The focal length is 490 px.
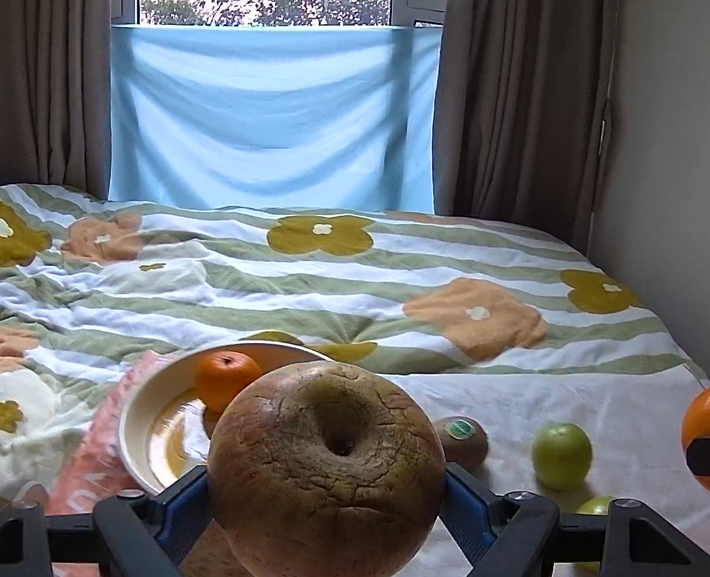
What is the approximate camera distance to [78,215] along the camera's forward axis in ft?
4.191

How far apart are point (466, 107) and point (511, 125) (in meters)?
0.150

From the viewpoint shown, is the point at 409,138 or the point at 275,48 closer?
the point at 275,48

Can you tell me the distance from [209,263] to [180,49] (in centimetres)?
86.9

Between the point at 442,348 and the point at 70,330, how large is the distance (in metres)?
0.711

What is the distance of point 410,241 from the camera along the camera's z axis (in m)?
1.215

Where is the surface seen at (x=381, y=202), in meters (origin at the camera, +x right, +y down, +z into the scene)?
(0.095, -0.304, 1.708)

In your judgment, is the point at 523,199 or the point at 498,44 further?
the point at 523,199

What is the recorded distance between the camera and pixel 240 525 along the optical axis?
0.343 ft

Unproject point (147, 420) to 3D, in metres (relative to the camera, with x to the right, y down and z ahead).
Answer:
(-0.172, 0.106, 0.366)

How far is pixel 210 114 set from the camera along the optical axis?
1521 mm

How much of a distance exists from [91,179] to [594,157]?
167.6 cm

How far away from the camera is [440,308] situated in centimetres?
96.4

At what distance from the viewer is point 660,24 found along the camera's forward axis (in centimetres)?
102.5

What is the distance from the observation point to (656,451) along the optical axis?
1.260 ft

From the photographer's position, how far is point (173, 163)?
5.179 ft

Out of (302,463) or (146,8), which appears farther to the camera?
(146,8)

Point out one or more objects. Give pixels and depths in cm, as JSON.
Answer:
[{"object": "wrinkled brown apple", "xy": [327, 470], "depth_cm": 10.8}]
